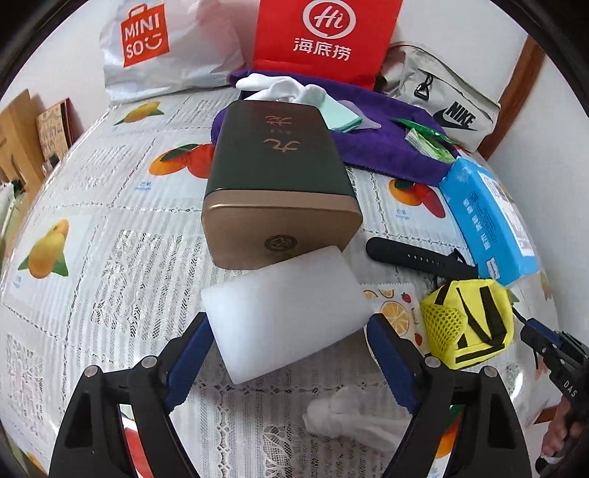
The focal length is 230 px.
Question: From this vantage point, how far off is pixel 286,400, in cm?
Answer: Its depth is about 11.0 cm.

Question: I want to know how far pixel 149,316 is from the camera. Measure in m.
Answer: Depth: 0.117 m.

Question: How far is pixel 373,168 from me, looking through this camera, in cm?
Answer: I'd estimate 21.5 cm.

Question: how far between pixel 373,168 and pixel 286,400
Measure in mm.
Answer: They're about 222 mm apart.

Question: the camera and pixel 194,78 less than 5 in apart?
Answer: no

